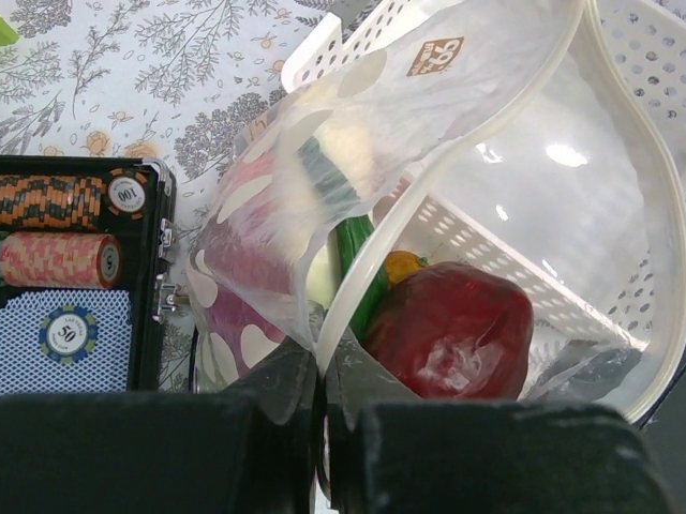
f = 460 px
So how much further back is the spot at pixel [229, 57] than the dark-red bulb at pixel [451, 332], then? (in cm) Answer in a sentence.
I'd say 20.4 centimetres.

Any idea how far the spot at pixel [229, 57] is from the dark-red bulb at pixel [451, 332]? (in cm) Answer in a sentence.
That's roughly 32.0 centimetres.

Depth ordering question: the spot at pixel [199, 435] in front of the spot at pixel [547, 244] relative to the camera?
yes

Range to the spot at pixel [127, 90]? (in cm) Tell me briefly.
Somewhere near 38.1 centimetres.

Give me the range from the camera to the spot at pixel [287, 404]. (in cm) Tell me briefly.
About 7.4 centimetres.

